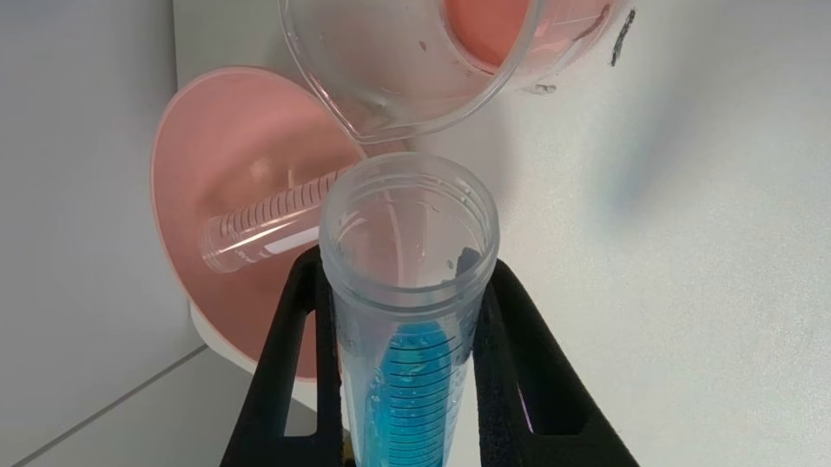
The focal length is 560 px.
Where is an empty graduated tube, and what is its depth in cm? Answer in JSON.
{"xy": [268, 227], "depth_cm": 28.3}
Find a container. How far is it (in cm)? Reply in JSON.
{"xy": [405, 72], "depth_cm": 21.0}
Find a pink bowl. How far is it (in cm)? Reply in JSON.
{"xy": [221, 148], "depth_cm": 29.2}
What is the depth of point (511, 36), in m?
0.232
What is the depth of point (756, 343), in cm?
23.0
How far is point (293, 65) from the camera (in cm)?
30.2
